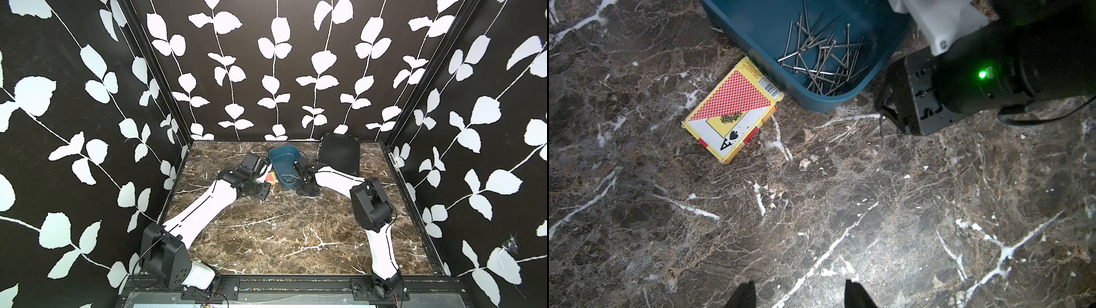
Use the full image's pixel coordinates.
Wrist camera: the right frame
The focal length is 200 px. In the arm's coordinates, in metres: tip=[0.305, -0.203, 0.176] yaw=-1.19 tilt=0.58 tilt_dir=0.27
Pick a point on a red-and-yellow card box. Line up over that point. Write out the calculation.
Red-and-yellow card box: at (732, 109)
Going straight down, the gripper lands at: (792, 234)
Error right in the image ≈ -0.072 m
Error up in the image ≈ 0.140 m
Image right, in the arm's axes = (cos(yaw), sin(yaw)) = (cos(-1.19), sin(-1.19)) = (0.372, -0.928)
Image up, in the arm's axes = (-sin(yaw), cos(yaw)) = (0.928, 0.372)
Move = error right · image right + error up · image up = -0.072 · (0.372, -0.928) + 0.140 · (0.928, 0.372) = (0.103, 0.119) m
Target = tip + move = (0.305, -0.203) + (0.103, 0.119) = (0.408, -0.084) m
Distance to move = √(0.103² + 0.119²) = 0.157 m
Lined up before moving (within 0.02 m)? 0.157 ≥ 0.02, so no
